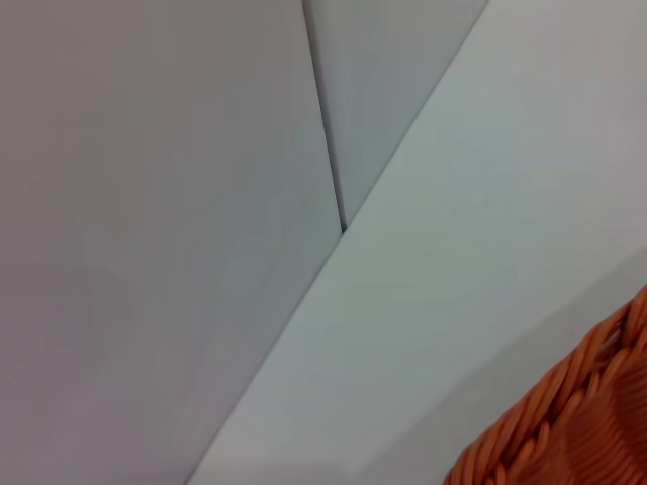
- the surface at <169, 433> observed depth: 242 mm
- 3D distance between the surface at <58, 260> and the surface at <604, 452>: 199 mm
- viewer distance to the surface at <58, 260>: 161 mm
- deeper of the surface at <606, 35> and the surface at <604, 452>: The surface at <606, 35>
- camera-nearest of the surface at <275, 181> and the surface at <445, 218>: The surface at <275, 181>
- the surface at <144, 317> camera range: 202 mm
